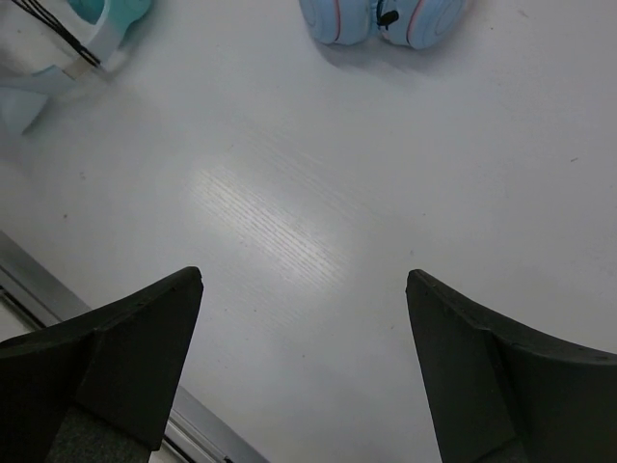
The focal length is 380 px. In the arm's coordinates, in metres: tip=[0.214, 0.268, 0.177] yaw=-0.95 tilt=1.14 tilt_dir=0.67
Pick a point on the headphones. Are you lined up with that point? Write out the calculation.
Headphones: at (416, 24)
Going straight down, the gripper lands at: (331, 305)
Gap right in the picture ≈ 0.076 m
Gap up in the picture ≈ 0.218 m
Picture right, in the arm's axes = (cos(yaw), sin(yaw)) = (cos(-0.95), sin(-0.95)) = (0.582, -0.813)
Picture up, in the arm's axes = (-sin(yaw), cos(yaw)) = (0.813, 0.582)
Move = gap right × picture right + gap up × picture up = 0.076 × (0.582, -0.813) + 0.218 × (0.813, 0.582) = (0.221, 0.065) m
Target = tip + move = (0.214, 0.268) + (0.221, 0.065) = (0.435, 0.333) m
Distance to move = √(0.221² + 0.065²) = 0.230 m
Lined up (within 0.02 m)? 0.230 ≥ 0.02, so no
